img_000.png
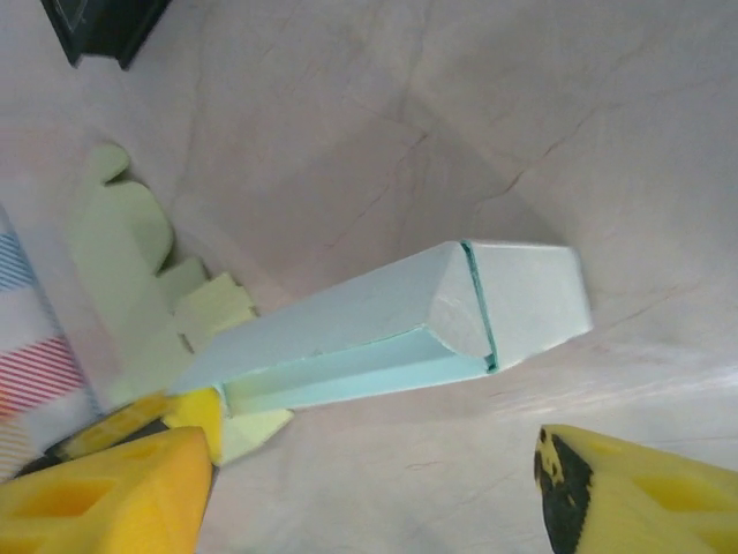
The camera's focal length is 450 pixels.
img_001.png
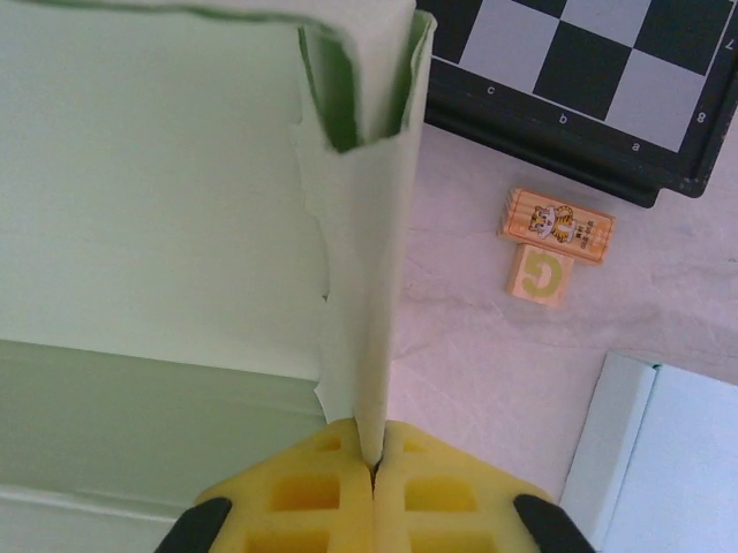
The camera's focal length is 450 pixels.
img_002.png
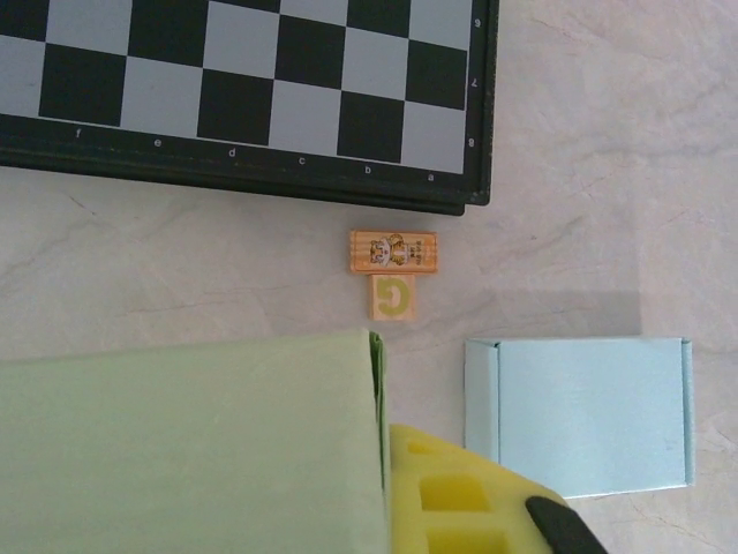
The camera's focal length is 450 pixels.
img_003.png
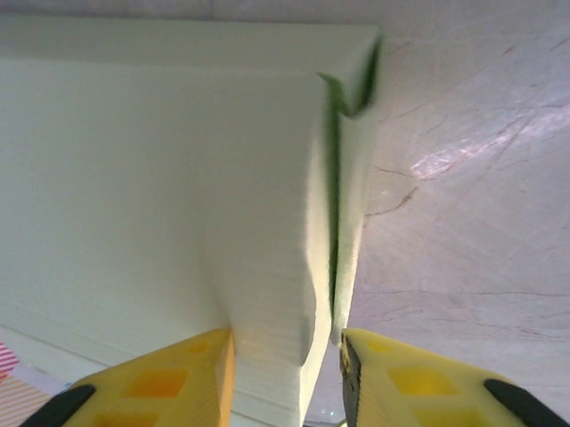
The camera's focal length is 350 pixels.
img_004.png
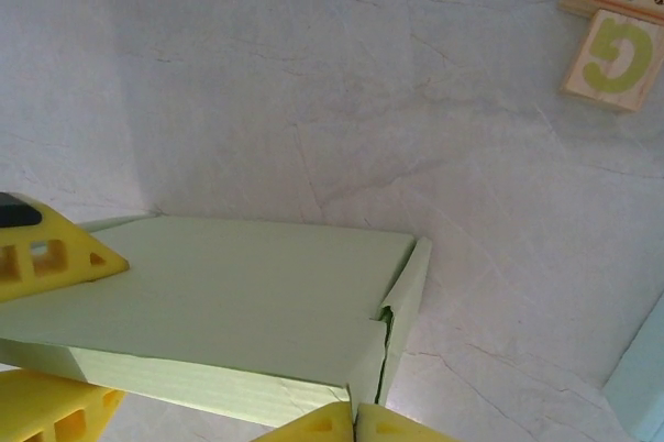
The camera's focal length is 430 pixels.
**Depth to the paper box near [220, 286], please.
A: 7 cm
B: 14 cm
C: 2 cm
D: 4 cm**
B

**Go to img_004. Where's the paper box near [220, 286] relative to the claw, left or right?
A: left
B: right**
A

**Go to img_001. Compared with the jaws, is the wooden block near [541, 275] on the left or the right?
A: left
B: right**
B

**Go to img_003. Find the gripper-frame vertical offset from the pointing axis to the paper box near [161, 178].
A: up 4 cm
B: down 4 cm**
A

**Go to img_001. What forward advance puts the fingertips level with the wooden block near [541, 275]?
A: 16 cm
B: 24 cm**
A

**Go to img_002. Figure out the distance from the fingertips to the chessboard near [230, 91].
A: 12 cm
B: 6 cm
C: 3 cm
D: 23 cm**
D

